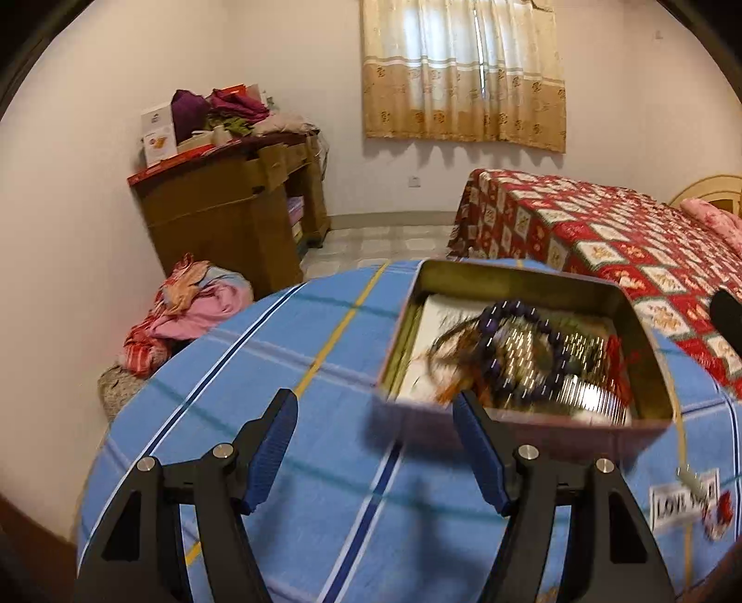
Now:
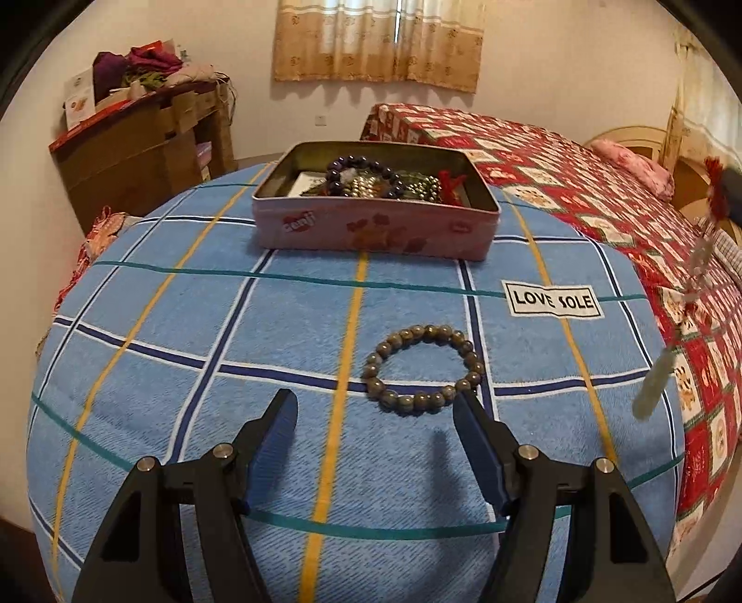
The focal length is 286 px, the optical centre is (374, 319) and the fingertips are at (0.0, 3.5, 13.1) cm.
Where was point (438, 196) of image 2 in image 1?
[601, 368]
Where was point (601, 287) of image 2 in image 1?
[726, 467]
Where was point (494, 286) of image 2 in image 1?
[642, 499]
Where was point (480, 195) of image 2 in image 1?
[650, 380]
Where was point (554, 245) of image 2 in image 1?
[698, 420]
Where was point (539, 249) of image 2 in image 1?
[685, 430]
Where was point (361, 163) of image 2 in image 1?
[515, 312]
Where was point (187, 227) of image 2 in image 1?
[278, 375]
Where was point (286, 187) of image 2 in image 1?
[413, 327]
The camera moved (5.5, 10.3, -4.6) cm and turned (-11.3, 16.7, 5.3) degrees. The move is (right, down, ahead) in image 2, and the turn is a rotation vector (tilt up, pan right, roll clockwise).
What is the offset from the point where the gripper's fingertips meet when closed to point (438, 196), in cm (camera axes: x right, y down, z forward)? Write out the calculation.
Same point in image 1: (601, 368)
Lens distortion: too large to triangulate
Depth ~ 24.9 cm
Right of the camera ~ 6.1 cm
Down from the camera ~ -11.7 cm
From the fingertips = (right, down, depth) - fingertips = (6.1, -11.7, 24.9) - (0.0, 3.5, 13.1) = (6.1, -15.2, 11.8) cm
Would closing now pinch that exact spot? no
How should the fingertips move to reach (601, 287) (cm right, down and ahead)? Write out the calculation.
Same point in image 1: (726, 467)
Lens distortion: too large to triangulate
Depth ~ 19.9 cm
Right of the camera ~ 20.9 cm
Down from the camera ~ -3.0 cm
From the fingertips = (right, down, depth) - fingertips = (20.9, -3.0, 19.9) - (0.0, 3.5, 13.1) = (20.9, -6.5, 6.8) cm
Would closing now pinch that exact spot? no
